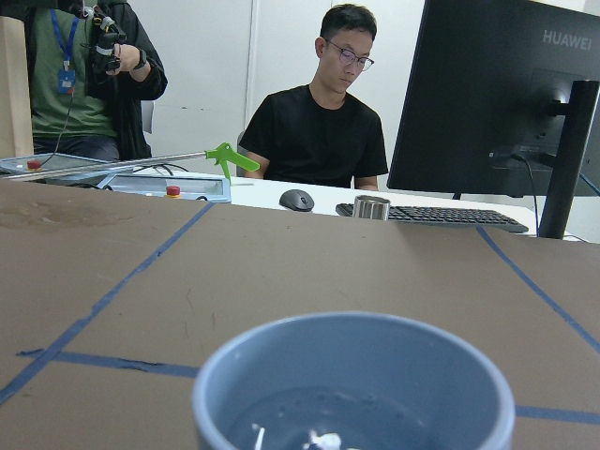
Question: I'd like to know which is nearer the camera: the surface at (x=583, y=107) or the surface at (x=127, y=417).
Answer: The surface at (x=127, y=417).

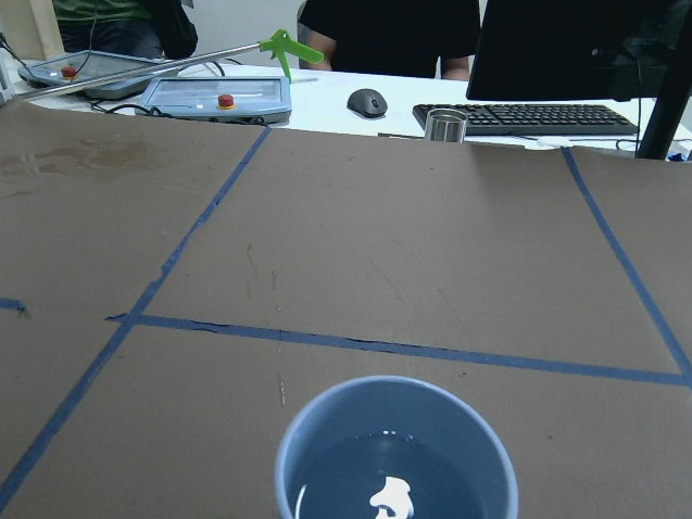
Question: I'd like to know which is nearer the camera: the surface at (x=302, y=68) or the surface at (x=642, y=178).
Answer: The surface at (x=642, y=178).

